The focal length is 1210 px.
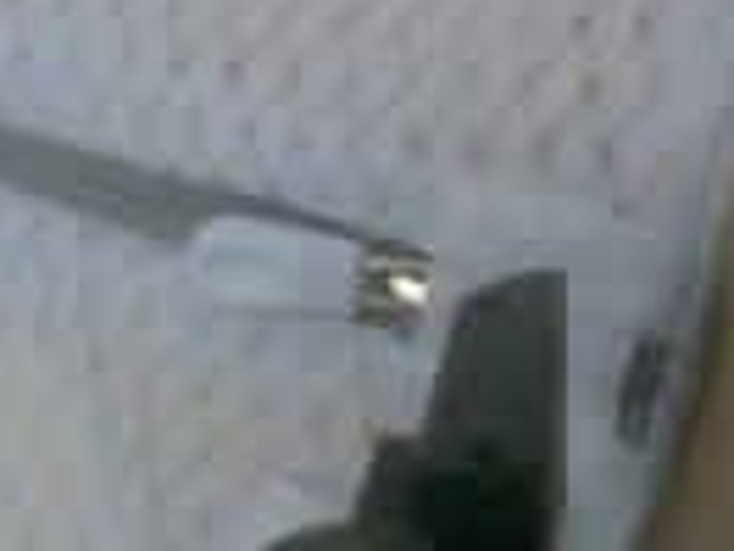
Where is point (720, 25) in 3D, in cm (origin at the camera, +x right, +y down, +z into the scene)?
(3.9, -2.8, 12.9)

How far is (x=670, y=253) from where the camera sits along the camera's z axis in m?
0.13

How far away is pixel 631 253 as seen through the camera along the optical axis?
133mm

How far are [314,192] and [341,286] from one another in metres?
0.01

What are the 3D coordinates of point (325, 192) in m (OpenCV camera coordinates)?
(-0.004, -0.010, 0.145)

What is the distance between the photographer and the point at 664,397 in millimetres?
133

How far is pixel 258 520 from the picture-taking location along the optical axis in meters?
0.15

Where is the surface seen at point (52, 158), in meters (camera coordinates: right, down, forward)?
(-0.037, -0.014, 0.156)

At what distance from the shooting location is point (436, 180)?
141 millimetres

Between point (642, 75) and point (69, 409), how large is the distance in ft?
0.26

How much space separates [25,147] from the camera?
0.16 metres

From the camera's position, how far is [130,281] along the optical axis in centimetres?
15.3

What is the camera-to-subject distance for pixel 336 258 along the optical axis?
142 mm

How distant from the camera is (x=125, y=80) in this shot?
0.15m

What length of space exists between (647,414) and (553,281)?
0.04 meters
